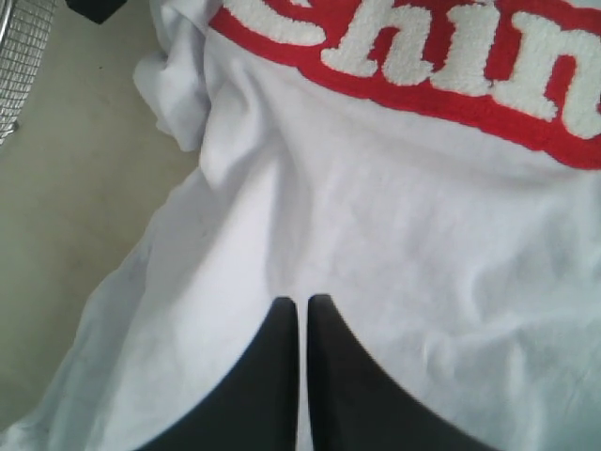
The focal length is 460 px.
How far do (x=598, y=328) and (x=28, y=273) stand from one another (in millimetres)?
357

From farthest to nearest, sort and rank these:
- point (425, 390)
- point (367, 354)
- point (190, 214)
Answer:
point (190, 214)
point (425, 390)
point (367, 354)

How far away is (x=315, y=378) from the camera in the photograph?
0.267 feet

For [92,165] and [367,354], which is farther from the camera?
[92,165]

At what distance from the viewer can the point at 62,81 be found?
35.0 cm

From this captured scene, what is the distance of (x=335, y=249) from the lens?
23.9cm

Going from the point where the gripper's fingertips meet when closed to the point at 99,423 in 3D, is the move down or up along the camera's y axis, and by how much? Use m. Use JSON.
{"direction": "down", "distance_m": 0.106}

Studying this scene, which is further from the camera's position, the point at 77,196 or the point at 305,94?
the point at 77,196

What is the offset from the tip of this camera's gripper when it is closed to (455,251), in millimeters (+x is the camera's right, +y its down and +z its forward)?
(73, -11, 94)

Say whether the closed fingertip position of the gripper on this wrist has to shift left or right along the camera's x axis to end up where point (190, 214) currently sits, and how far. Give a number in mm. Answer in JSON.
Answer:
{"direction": "left", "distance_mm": 67}

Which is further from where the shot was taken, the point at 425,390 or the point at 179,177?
the point at 179,177

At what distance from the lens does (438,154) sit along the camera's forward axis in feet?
0.74

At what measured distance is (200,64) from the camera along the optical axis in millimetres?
286

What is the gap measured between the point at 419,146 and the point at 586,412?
0.444ft

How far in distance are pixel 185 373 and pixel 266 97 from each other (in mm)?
168

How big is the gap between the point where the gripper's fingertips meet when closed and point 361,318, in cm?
12.1

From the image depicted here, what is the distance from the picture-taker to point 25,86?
36.4cm

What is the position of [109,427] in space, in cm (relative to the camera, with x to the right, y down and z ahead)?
(-11.9, 13.9, 29.3)

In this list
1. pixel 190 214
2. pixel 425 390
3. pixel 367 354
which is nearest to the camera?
pixel 367 354

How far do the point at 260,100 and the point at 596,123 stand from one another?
16.6 centimetres

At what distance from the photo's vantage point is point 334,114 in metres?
0.25

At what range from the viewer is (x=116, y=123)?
0.32 metres

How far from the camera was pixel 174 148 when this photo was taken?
0.30 meters

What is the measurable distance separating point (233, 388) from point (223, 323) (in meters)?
0.20

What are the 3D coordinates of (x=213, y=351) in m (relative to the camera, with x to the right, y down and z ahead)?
(-0.049, 0.084, 0.268)

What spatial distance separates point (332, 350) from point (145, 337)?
0.23m

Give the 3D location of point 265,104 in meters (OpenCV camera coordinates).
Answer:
(-0.020, -0.058, 0.266)
